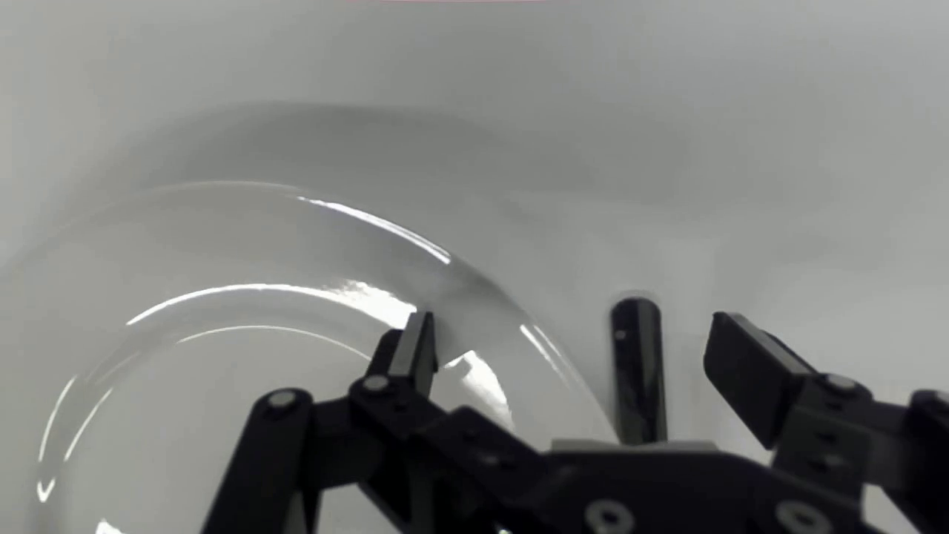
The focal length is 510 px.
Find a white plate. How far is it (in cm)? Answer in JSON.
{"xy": [245, 252], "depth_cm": 17.9}
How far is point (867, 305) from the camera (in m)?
0.159
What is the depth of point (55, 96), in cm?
18.9
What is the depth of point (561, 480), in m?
0.077
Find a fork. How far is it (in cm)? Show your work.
Location: (637, 363)
Edges: (612, 371), (662, 369)
Span in the image = sqrt((662 - 612)^2 + (371 - 369)^2) = 50 px
Actual span ≈ 1.6 cm
Distance from the camera = focal length * actual span / span in the image = 510 * 1.6 / 50 = 16.3 cm
